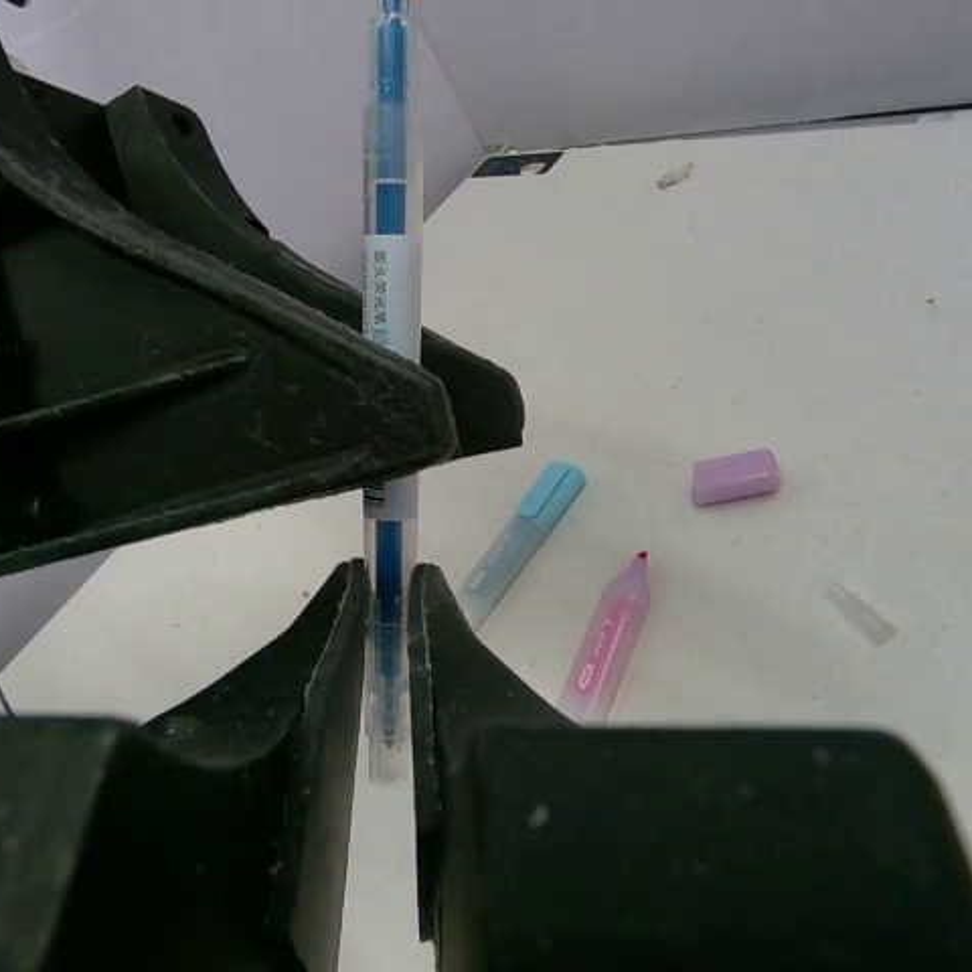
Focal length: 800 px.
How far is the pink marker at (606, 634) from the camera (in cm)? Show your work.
Actual size ≈ 2.3 cm
Edges: (590, 628), (635, 646)
Size in pixels = √((635 - 590)² + (646 - 628)²) = 48 px
Depth = focal length × actual size / size in pixels = 800 × 2.3 / 48 = 38.3 cm
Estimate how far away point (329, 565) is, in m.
0.54
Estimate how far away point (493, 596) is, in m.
0.44
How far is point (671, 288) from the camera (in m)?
0.55
